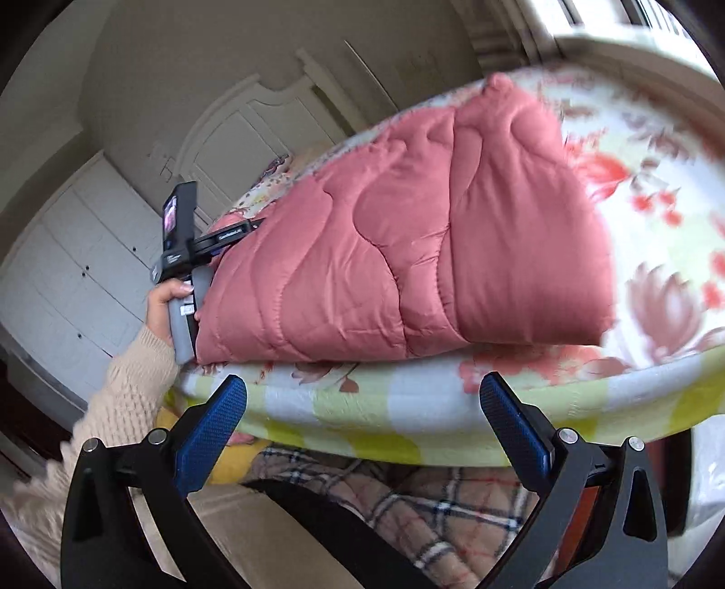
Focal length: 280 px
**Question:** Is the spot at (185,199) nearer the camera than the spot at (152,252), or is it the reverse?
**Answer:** The closer one is the spot at (185,199).

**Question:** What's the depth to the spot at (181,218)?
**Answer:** Maybe 266 mm.

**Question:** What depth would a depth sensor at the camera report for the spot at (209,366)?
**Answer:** Close to 272 mm.

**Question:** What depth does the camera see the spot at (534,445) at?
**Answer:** Close to 63 mm.

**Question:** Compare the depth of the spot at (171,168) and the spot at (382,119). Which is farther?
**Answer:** The spot at (171,168), it's more distant.

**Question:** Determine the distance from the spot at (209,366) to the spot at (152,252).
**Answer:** Roughly 2287 mm.

